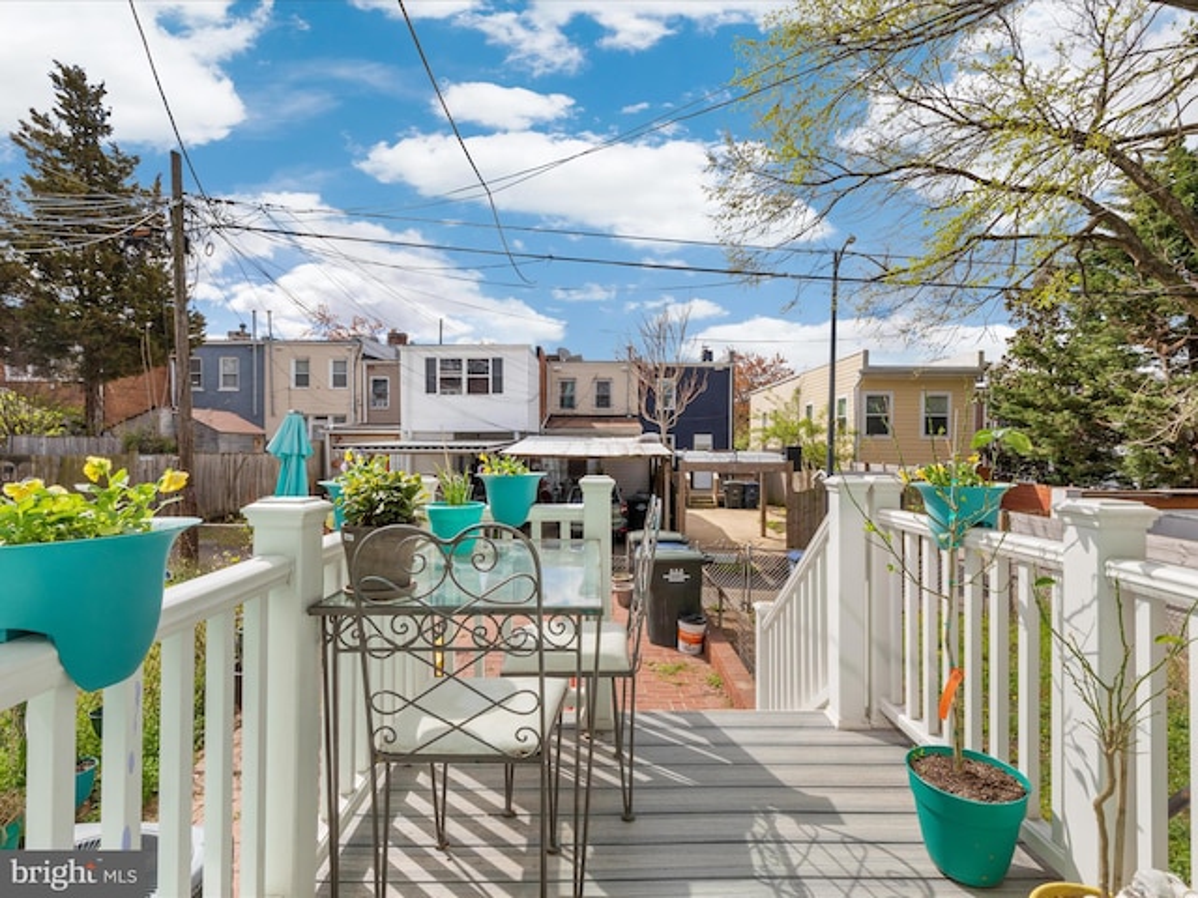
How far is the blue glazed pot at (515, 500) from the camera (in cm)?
266.4
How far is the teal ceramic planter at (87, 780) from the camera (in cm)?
279.5
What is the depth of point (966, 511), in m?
1.96
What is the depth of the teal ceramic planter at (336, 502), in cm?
210.3
